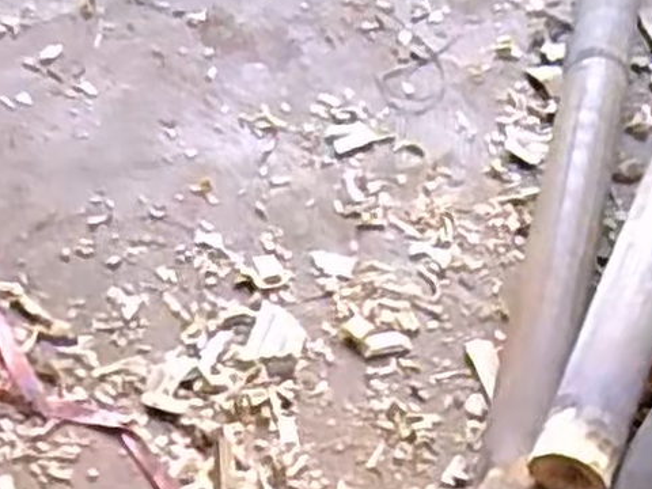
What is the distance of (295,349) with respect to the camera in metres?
0.664

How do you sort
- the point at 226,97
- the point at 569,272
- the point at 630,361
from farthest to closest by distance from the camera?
the point at 226,97 → the point at 569,272 → the point at 630,361

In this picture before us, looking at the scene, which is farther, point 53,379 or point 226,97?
point 226,97

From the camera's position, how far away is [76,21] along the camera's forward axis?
0.814 meters

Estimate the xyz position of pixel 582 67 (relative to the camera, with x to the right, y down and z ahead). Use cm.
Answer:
(19.8, -13.7, 78.2)

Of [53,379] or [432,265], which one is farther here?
[432,265]

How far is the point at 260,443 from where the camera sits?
618 mm

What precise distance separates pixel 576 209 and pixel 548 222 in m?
0.021

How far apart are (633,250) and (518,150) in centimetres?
15.4

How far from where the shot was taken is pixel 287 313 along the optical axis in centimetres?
68.1

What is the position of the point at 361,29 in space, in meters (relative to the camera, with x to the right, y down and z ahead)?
(0.029, -0.180, 0.835)

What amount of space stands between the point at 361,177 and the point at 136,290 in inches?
7.64

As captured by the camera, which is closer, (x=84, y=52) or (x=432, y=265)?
(x=432, y=265)

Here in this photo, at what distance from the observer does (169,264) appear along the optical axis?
0.693 m

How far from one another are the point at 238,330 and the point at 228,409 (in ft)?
0.197

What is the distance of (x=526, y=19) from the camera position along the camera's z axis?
87.0 centimetres

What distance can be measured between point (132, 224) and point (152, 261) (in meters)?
0.034

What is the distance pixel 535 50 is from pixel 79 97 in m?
0.383

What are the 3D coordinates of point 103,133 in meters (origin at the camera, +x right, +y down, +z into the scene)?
(-0.171, -0.085, 0.752)

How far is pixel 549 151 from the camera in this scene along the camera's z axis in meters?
0.777

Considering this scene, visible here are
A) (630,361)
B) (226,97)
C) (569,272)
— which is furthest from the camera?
(226,97)

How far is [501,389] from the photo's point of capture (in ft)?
2.082

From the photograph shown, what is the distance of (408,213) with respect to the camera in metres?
0.738
